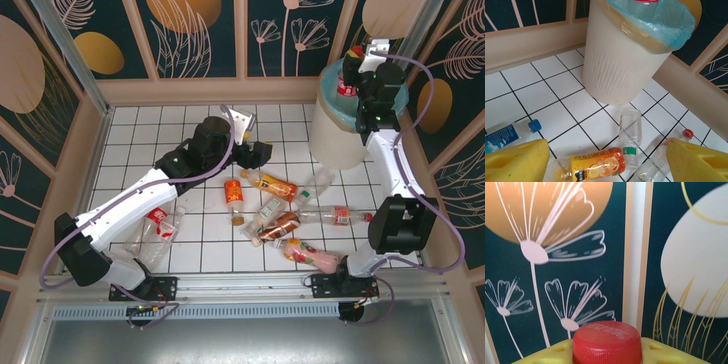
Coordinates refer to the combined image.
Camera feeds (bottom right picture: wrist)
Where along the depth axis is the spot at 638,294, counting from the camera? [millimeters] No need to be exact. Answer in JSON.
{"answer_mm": 366}

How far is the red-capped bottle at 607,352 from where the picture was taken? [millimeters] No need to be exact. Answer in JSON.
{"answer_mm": 73}

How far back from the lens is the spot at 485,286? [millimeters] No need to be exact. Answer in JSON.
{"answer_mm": 376}

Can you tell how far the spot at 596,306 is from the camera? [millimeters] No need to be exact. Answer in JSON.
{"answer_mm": 381}

